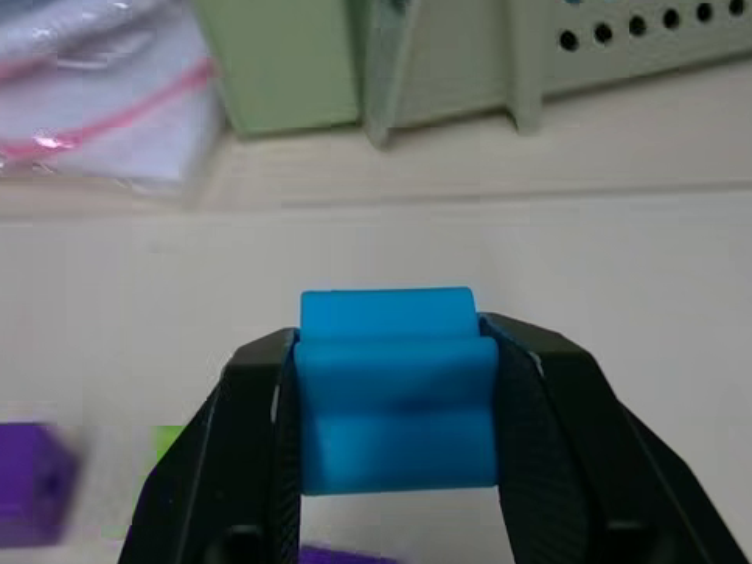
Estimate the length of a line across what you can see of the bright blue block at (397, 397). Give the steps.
True span ~ 3.0 cm
Opposite edges: (395, 290), (400, 489)
Span in the image = sqrt((400 - 395)**2 + (489 - 290)**2) = 199 px
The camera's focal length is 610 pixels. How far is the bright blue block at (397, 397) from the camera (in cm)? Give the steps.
Distance = focal length * true span / span in the image = 610 * 3.0 / 199 = 9.2 cm
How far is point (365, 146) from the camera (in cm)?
30.8
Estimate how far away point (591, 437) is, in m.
0.063
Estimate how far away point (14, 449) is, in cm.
17.6
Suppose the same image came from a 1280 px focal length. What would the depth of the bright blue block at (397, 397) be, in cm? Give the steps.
Distance = focal length * true span / span in the image = 1280 * 3.0 / 199 = 19.3 cm
